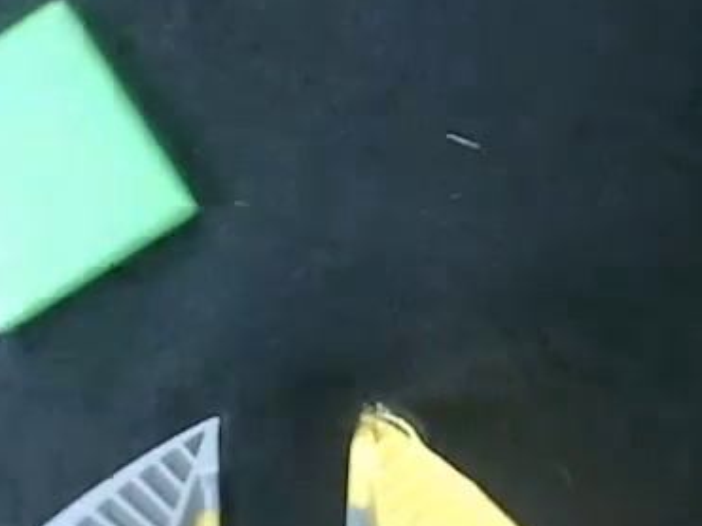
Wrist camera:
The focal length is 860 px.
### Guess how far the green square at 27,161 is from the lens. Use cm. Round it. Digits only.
12

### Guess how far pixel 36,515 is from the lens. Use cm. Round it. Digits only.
13

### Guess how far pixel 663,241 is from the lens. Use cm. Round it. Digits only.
14

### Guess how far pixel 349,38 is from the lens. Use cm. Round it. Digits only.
13

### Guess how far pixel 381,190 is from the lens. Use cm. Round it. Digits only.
14

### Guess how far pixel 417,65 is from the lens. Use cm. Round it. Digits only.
14

